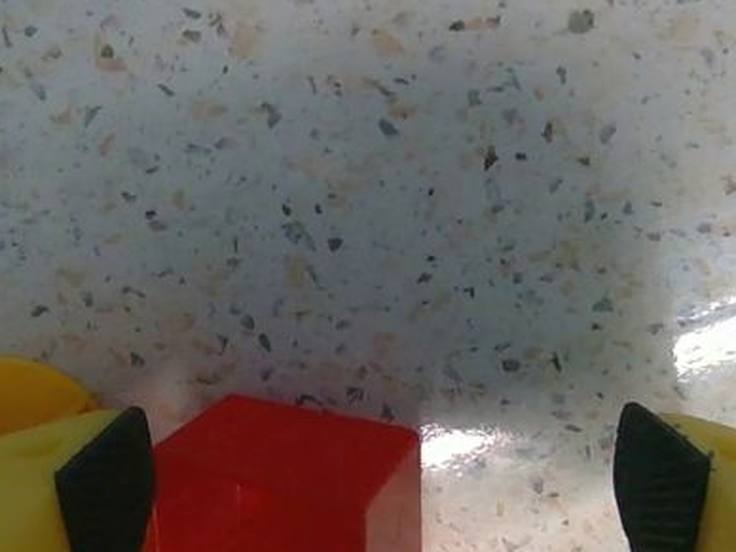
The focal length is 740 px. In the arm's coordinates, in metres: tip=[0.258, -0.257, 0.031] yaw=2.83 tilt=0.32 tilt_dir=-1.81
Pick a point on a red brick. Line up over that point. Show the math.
Red brick: at (283, 524)
Spot straight below the gripper: (387, 380)
Gap right in the image ≈ -0.013 m
Gap up in the image ≈ -0.009 m
Image right, in the arm's axes = (cos(yaw), sin(yaw)) = (cos(2.83), sin(2.83)) = (-0.952, 0.307)
Image up, in the arm's axes = (-sin(yaw), cos(yaw)) = (-0.307, -0.952)
Move = gap right × image right + gap up × image up = -0.013 × (-0.952, 0.307) + (-0.009) × (-0.307, -0.952) = (0.015, 0.005) m
New position = tip + move = (0.258, -0.257) + (0.015, 0.005) = (0.273, -0.252) m
Distance to move = √(0.015² + 0.005²) = 0.016 m
Lined up already (within 0.02 m)? 0.016 < 0.02, so yes
